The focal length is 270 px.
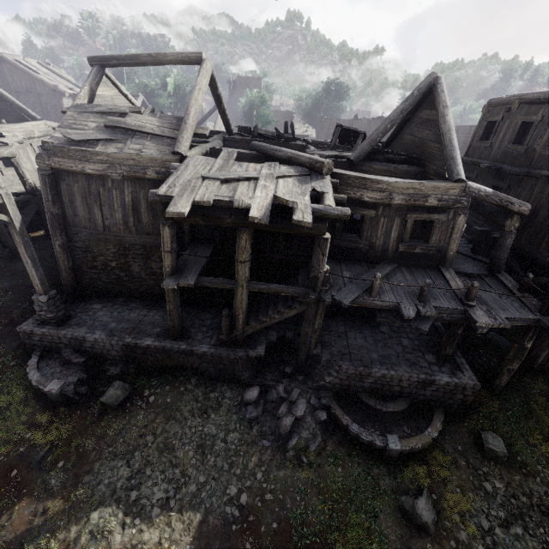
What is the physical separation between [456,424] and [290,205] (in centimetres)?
930

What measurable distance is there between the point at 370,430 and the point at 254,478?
380 cm

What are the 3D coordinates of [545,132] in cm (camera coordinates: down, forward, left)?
(-577, 1115, -1103)

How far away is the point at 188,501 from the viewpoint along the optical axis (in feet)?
24.4

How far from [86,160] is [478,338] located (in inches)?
667

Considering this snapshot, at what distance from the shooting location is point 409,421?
8992mm

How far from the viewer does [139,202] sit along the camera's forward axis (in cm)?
988

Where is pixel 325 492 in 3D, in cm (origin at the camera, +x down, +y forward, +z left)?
(613, 771, -143)

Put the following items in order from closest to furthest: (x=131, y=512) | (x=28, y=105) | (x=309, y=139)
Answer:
(x=131, y=512)
(x=309, y=139)
(x=28, y=105)

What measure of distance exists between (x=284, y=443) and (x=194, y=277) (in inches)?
230

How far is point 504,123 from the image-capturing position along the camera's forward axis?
1329cm

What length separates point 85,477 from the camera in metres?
7.70

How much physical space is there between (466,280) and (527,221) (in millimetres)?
4557

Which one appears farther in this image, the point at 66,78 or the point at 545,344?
the point at 66,78

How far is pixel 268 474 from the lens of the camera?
7980mm

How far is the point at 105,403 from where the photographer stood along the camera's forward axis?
29.8 feet

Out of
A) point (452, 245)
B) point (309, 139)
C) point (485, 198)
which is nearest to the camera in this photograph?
point (485, 198)

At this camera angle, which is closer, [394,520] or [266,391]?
[394,520]

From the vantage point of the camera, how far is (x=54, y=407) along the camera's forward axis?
9055mm

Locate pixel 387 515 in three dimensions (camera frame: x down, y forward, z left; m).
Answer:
(6.49, 7.38, -3.03)

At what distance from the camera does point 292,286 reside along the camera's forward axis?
9586 mm

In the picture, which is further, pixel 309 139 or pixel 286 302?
pixel 309 139

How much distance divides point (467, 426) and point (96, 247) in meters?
14.9
